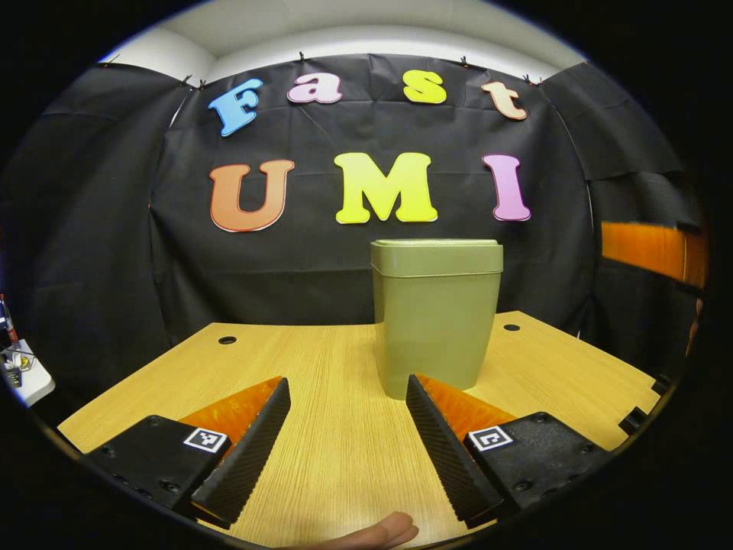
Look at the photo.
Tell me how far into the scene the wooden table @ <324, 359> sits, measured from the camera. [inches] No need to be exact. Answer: around 19 in
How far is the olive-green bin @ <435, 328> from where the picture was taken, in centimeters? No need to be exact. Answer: around 31 cm
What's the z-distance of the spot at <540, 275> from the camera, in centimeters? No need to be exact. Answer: around 75 cm
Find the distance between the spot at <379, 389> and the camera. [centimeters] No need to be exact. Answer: around 37 cm
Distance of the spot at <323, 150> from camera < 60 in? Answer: yes
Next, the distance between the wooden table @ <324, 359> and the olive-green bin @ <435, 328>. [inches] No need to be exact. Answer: around 11 in
